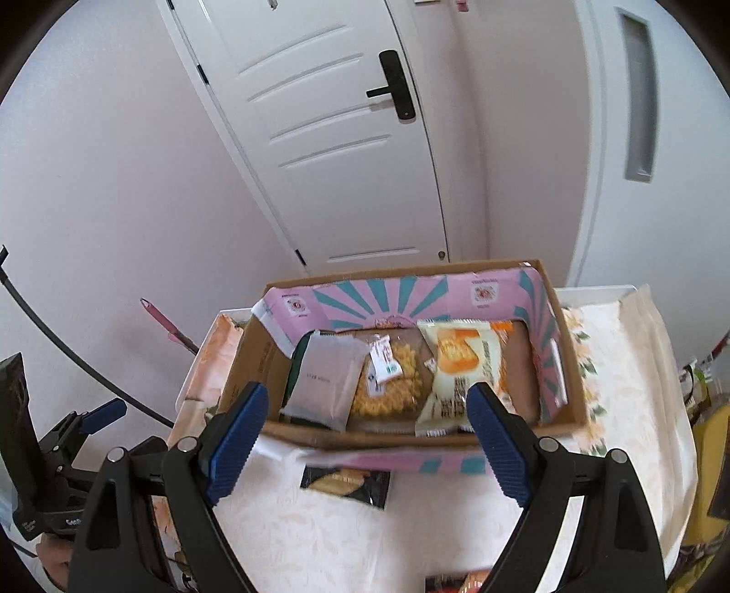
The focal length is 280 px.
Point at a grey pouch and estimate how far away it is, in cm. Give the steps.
Location: (325, 376)
Opposite edges: (312, 422), (336, 335)
Span in the image = √((336 − 312)² + (422 − 335)²) = 90 px
Actual span ≈ 9.8 cm
Depth = focal length × actual span ÷ span in the image = 280 × 9.8 ÷ 90 = 30.5 cm
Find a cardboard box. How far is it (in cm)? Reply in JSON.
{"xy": [571, 365], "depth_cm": 16.7}
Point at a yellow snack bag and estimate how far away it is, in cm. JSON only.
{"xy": [402, 388], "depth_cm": 27.9}
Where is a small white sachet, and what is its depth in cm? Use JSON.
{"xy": [384, 360], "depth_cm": 29.1}
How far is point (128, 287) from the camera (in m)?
0.607
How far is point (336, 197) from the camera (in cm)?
113.4
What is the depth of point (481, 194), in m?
1.000
